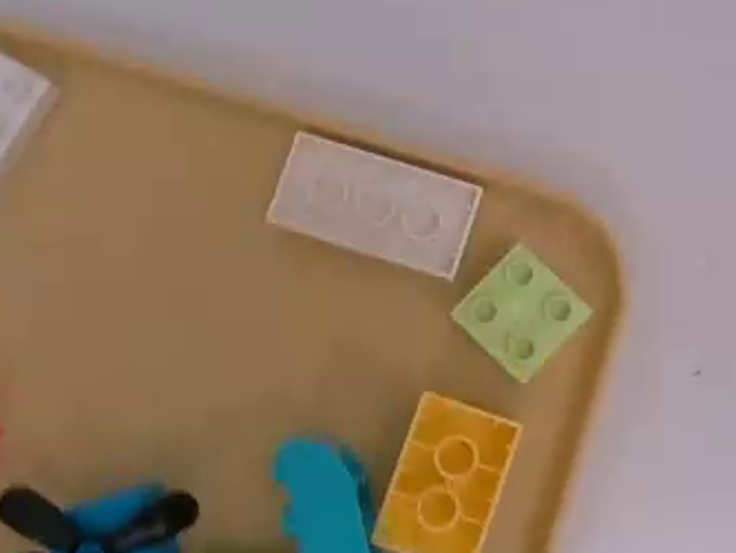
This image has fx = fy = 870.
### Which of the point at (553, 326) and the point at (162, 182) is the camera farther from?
The point at (162, 182).

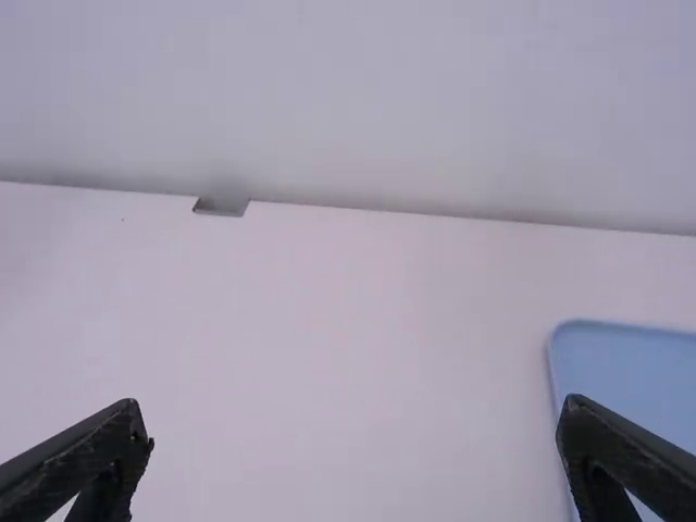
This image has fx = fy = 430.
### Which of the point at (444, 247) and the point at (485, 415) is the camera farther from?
The point at (444, 247).

